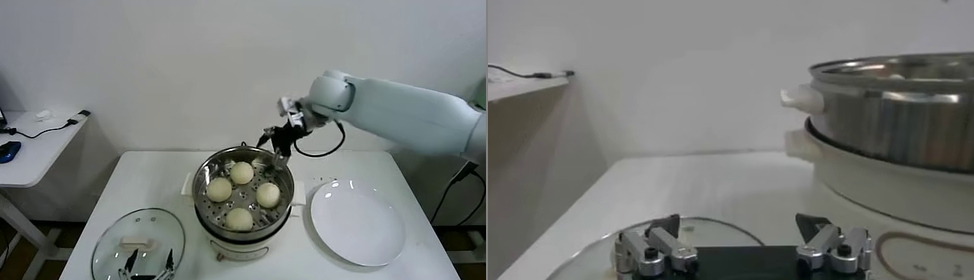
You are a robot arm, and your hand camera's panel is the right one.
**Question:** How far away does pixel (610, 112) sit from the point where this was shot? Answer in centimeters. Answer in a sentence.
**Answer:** Pixel (610, 112) has a depth from the camera of 73.3cm.

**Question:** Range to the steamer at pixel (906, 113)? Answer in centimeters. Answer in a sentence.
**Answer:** Relative to the camera, the steamer at pixel (906, 113) sits at a depth of 24.2cm.

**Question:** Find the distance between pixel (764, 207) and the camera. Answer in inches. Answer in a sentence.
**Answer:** The camera is separated from pixel (764, 207) by 19.0in.

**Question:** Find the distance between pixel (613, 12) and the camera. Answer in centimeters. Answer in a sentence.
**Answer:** From the lens, pixel (613, 12) is about 66.0cm away.

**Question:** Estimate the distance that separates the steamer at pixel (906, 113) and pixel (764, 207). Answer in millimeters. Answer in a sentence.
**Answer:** distance from the steamer at pixel (906, 113) to pixel (764, 207) is roughly 289mm

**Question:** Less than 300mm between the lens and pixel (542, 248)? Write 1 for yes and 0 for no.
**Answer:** 0

